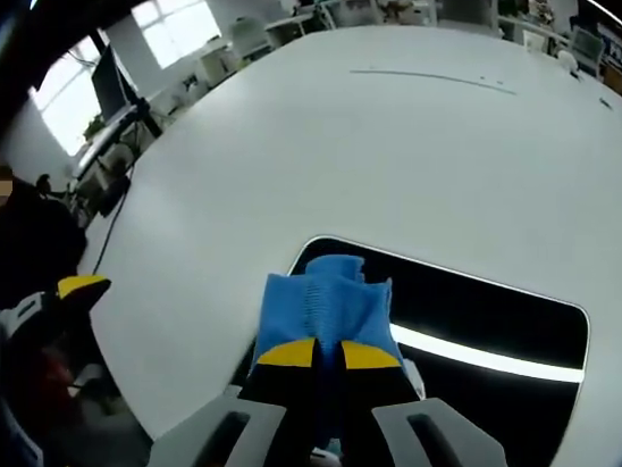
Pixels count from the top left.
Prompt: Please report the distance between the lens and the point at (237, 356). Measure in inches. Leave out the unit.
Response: 5.8

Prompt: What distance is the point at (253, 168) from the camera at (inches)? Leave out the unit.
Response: 10.2

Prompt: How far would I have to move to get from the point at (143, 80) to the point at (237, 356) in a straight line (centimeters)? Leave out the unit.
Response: 510.9

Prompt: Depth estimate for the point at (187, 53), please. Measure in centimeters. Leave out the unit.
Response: 331.8

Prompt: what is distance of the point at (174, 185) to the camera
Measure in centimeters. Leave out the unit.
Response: 30.6

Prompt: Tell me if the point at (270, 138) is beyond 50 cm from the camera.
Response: No

